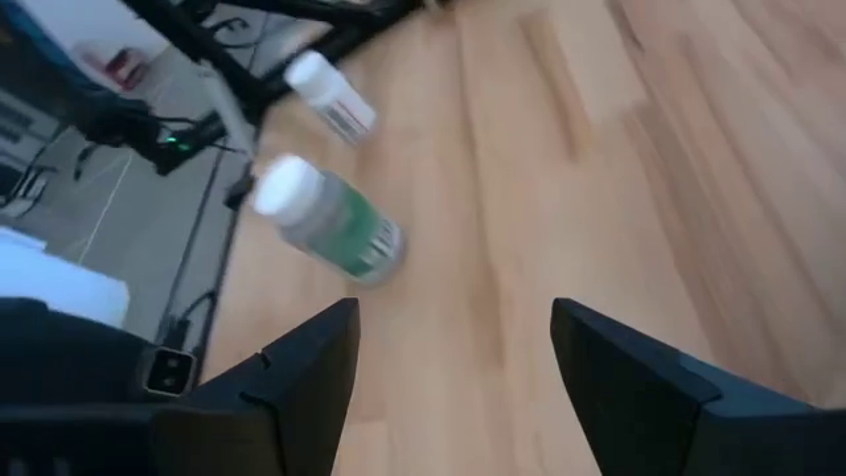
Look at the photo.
> Up or down, and how much, to bring the fingers in line with the white bottle at (315, 79) in the wrist camera picture? Reply in plain English.
Just 5.5 centimetres up.
> is the white cap at (286, 198) more right than the gripper fingers
Reply YES or NO.
NO.
> How far is it from the fingertips to the white-capped bottle at (324, 216)? Reply in plain English.
21.3 centimetres from the fingertips.
> How far is the white cap at (286, 198) beyond where the jaws currently end, along the gripper axis? Reply in plain English.
Still 18.6 centimetres.
> In the direction the gripper is pointing, how far off is the white bottle at (315, 79)? Reply in plain English.
35.7 centimetres.
> From the jaws, how far left or right is the white bottle at (315, 79)? Reply in plain English.
Maybe 11.3 centimetres left.
